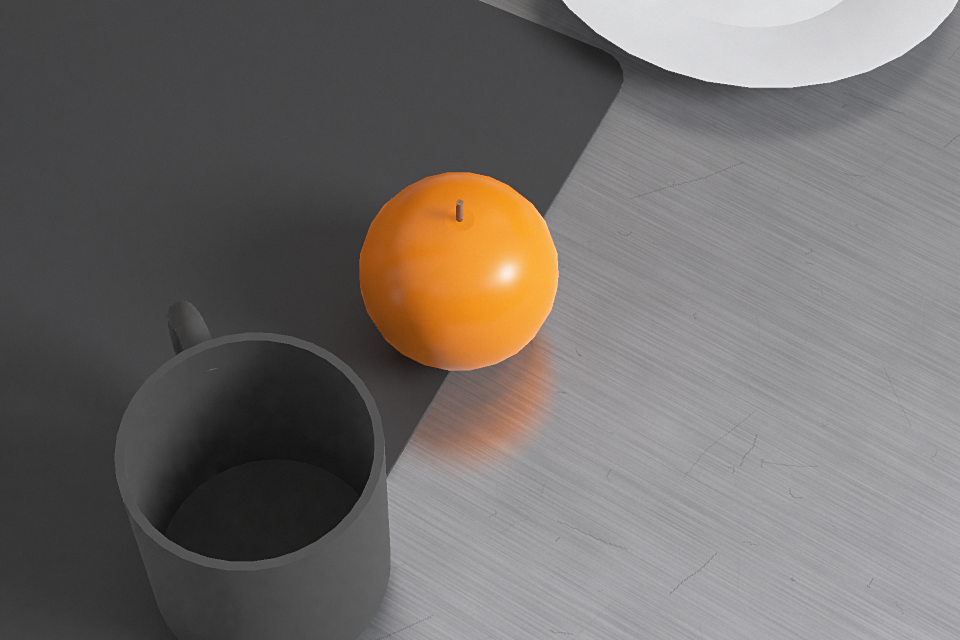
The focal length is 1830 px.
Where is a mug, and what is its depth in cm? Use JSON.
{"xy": [256, 487], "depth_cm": 65.5}
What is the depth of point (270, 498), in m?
0.653
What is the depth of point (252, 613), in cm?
57.6
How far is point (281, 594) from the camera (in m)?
0.567
